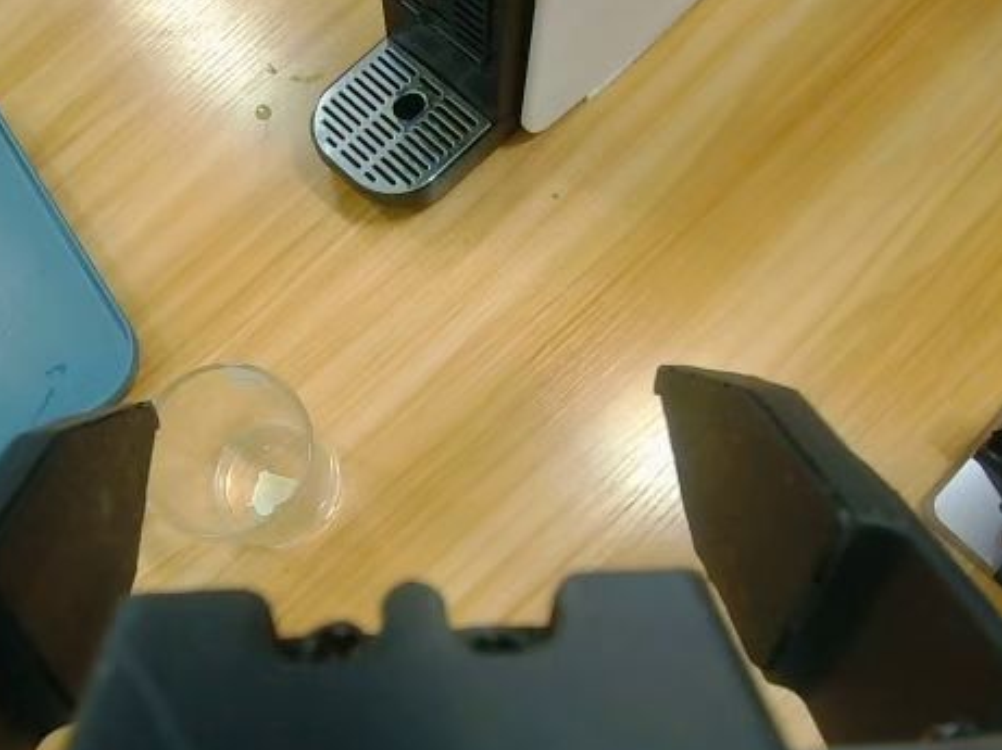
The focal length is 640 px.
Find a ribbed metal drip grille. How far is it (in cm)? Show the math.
Location: (385, 153)
Opposite edges: (350, 175), (436, 77)
Size in the image = √((436 - 350)² + (175 - 77)²) = 130 px
Actual size ≈ 7.3 cm
Depth = focal length · actual size / size in the image = 640 · 7.3 / 130 = 35.9 cm
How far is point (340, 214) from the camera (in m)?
0.367
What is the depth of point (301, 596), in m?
0.322
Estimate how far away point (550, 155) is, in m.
0.365
